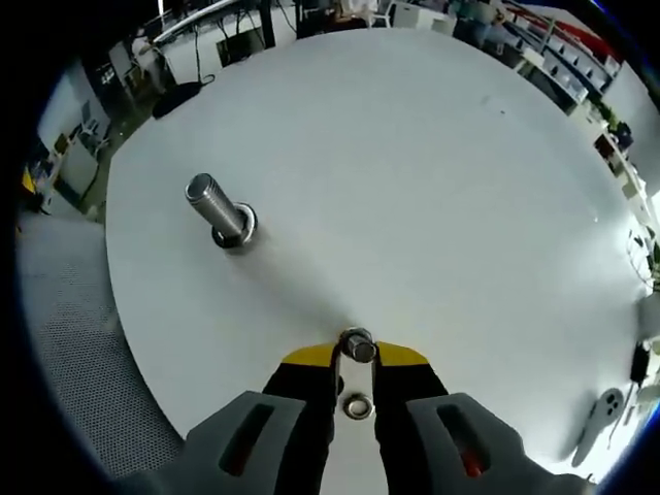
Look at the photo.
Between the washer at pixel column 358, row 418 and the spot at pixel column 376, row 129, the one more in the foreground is the washer at pixel column 358, row 418.
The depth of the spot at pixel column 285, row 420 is 0.05 meters.
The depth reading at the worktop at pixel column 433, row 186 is 0.18 meters.
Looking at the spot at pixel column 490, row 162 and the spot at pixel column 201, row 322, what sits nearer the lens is the spot at pixel column 201, row 322.
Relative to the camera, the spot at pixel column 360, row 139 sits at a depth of 0.19 meters.
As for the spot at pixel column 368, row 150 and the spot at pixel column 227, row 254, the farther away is the spot at pixel column 368, row 150.
